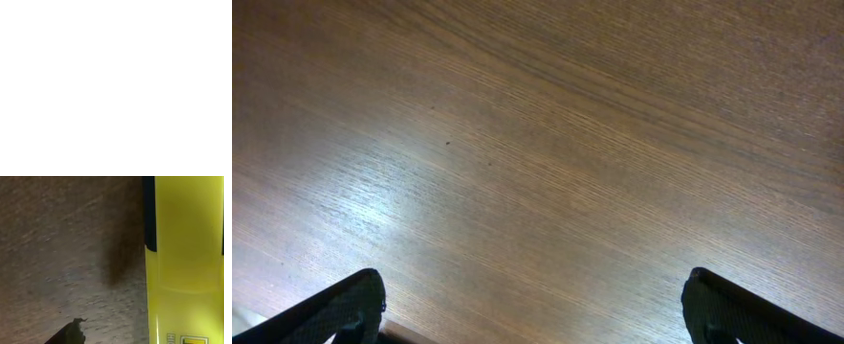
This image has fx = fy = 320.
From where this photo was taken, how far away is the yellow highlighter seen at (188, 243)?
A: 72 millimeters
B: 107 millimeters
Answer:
A: 72 millimeters
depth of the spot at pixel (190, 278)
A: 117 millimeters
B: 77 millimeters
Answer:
B: 77 millimeters
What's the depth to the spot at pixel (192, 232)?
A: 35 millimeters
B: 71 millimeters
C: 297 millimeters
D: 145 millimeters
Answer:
B: 71 millimeters
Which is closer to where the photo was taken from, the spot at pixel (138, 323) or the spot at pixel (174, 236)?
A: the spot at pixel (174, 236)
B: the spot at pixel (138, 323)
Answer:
A: the spot at pixel (174, 236)
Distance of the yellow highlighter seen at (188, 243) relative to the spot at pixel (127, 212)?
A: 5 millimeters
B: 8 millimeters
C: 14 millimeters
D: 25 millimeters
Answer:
D: 25 millimeters
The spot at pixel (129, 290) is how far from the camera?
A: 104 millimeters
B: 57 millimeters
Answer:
A: 104 millimeters
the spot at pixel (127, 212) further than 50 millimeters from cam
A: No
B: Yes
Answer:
B: Yes
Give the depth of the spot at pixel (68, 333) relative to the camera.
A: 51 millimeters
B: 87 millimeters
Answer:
B: 87 millimeters
